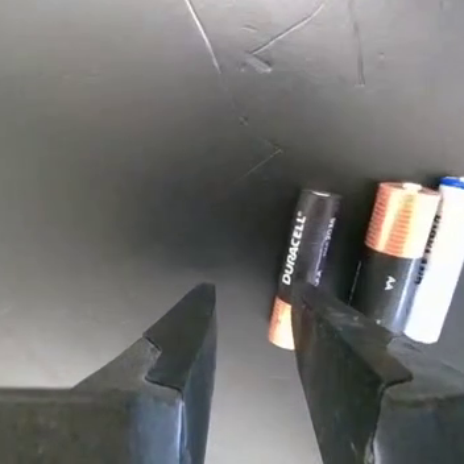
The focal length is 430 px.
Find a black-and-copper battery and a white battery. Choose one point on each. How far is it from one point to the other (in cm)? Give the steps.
Black-and-copper battery: pixel (318, 204), depth ≈ 11.7 cm
White battery: pixel (462, 191), depth ≈ 11.1 cm
Difference in the image plane ≈ 3.6 cm
Depth difference = 11.7 - 11.1 = 0.6 cm
Straight-line distance = √(difference in the image plane² + depth difference²) = √(3.6² + 0.6²) = 3.6 cm
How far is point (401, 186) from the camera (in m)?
0.114
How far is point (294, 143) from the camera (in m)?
0.117
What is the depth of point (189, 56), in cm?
11.3
